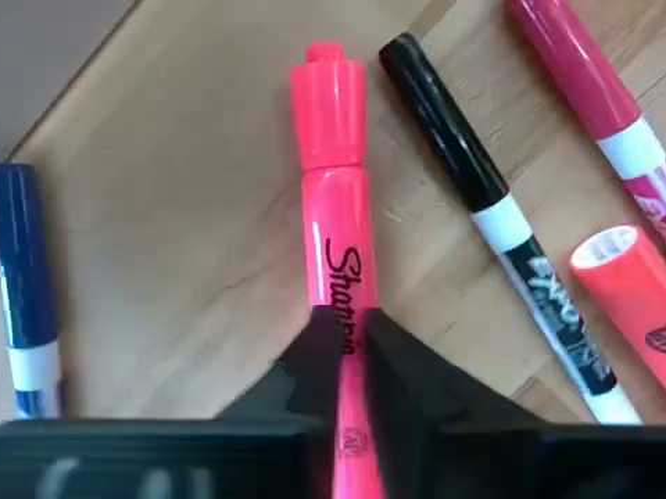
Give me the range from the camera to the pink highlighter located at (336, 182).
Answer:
Roughly 101 mm.
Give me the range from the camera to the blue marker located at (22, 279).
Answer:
Roughly 106 mm.
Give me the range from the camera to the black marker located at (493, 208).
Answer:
Roughly 111 mm.
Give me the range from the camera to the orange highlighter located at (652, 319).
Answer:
Roughly 114 mm.
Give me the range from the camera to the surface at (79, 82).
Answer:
Roughly 109 mm.
